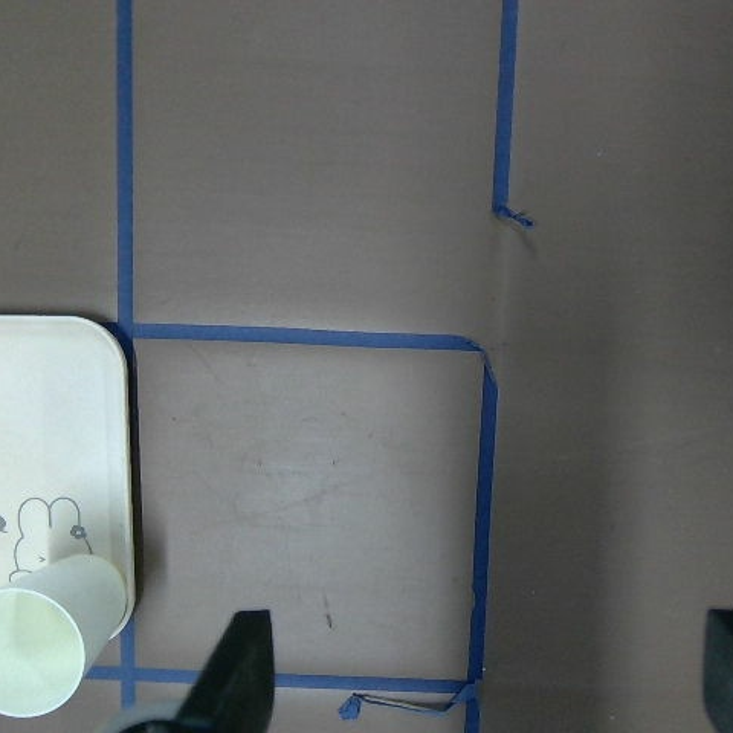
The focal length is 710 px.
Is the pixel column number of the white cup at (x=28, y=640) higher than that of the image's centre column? no
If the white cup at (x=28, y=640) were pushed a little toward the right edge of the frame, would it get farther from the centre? no
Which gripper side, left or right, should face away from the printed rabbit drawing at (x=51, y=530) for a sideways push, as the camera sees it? right
